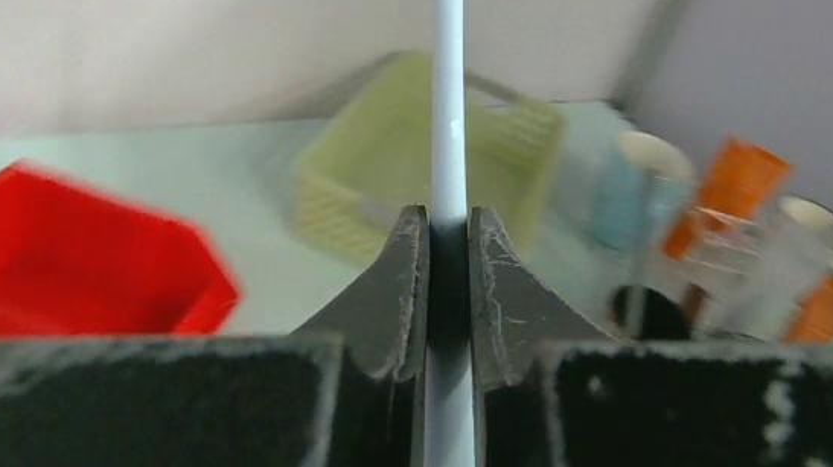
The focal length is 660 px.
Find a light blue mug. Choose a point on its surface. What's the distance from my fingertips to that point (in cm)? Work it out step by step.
Where the fingertips would meet: pixel (457, 224), depth ≈ 14.9 cm
Light blue mug: pixel (646, 181), depth ≈ 65.1 cm
Ahead = object depth - fingertip depth = 65.1 - 14.9 = 50.2 cm
Right of the fingertips ≈ 18.2 cm
Down from the fingertips ≈ 2.2 cm
Total distance = √(ahead² + right² + down²) = √(50.2² + 18.2² + 2.2²) = 53.4 cm
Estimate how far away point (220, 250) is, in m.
0.56
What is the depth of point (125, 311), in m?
0.48
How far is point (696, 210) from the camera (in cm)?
69.3
